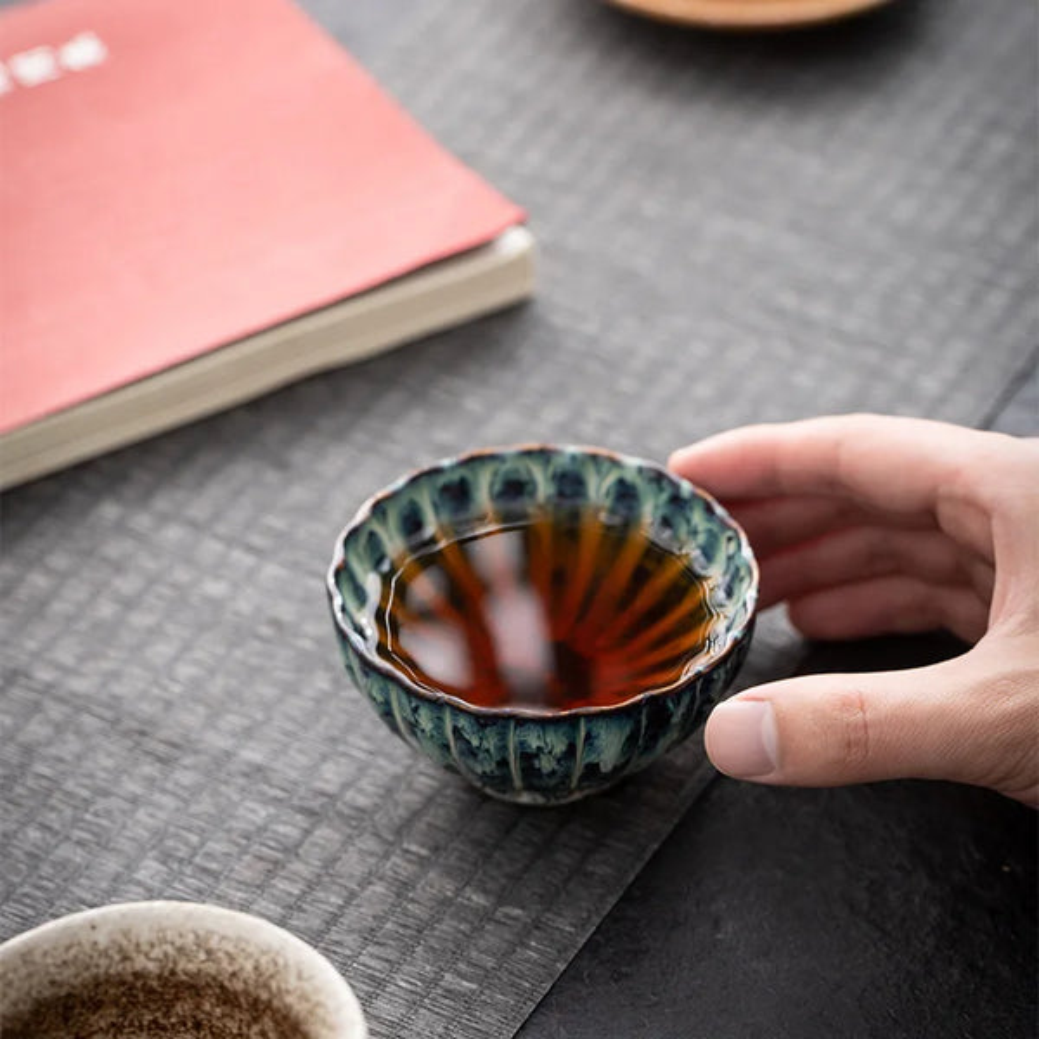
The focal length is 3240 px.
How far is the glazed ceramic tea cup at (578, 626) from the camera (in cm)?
59.6
